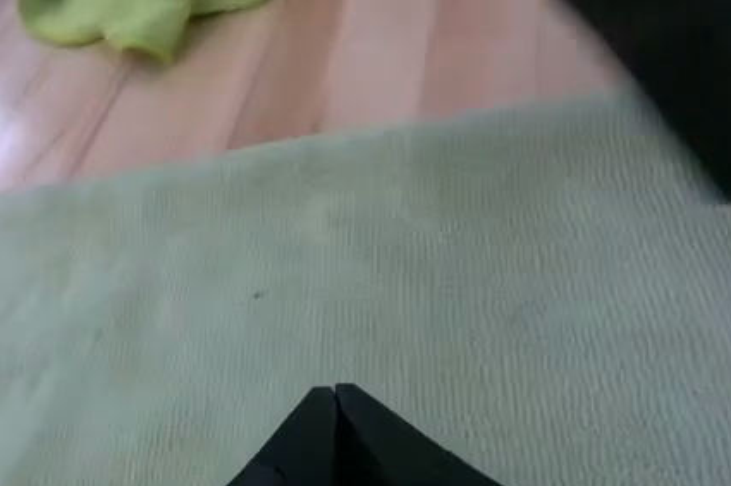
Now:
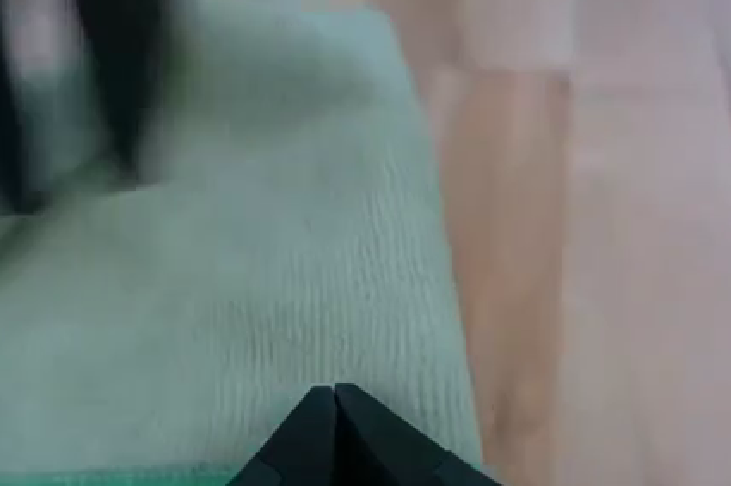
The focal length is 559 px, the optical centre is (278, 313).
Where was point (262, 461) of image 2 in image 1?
on the gripper
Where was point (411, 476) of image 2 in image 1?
on the gripper
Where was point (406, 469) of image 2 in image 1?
on the gripper
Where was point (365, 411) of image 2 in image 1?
on the gripper
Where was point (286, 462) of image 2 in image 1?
on the gripper
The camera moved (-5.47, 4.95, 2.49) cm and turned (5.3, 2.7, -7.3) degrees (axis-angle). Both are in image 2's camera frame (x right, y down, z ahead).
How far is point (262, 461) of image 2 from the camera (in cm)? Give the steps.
In image 1: it moves with the camera, so can't triangulate
Estimated depth ≈ 7.2 cm
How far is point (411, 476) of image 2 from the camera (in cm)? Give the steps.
In image 1: it moves with the camera, so can't triangulate
Estimated depth ≈ 6.8 cm
